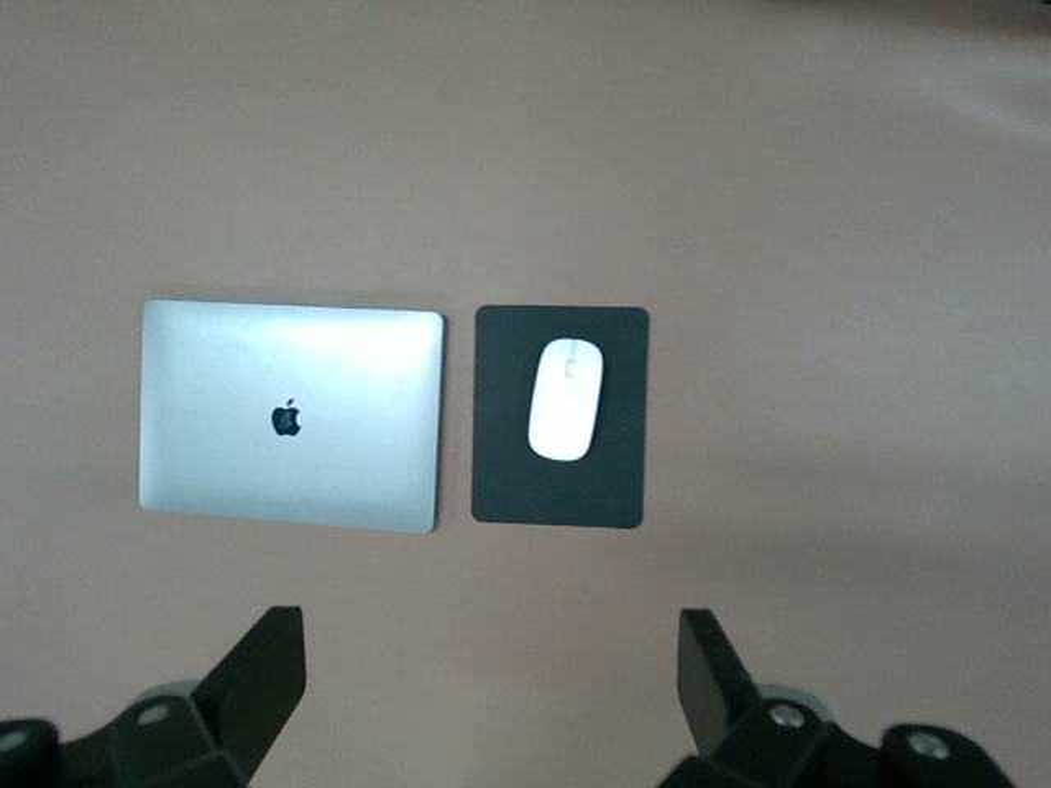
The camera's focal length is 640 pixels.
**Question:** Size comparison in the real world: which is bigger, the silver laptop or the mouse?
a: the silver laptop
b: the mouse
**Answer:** a

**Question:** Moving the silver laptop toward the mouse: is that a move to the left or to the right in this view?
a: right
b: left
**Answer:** a

